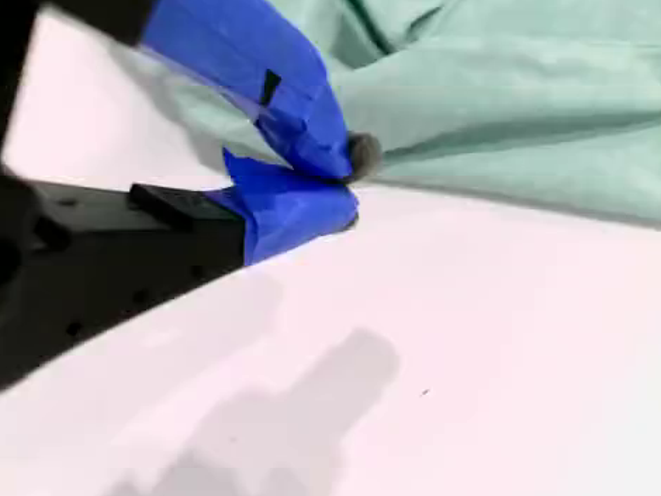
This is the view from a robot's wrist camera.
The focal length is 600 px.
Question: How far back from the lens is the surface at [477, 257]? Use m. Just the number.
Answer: 0.190

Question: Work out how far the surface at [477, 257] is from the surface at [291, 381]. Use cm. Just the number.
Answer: 7.0

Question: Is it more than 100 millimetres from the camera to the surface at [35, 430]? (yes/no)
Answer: yes

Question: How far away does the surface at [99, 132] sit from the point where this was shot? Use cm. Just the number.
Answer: 27.7

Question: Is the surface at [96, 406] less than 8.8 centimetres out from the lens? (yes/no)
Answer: no

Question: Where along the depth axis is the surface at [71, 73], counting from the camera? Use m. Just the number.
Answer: 0.307

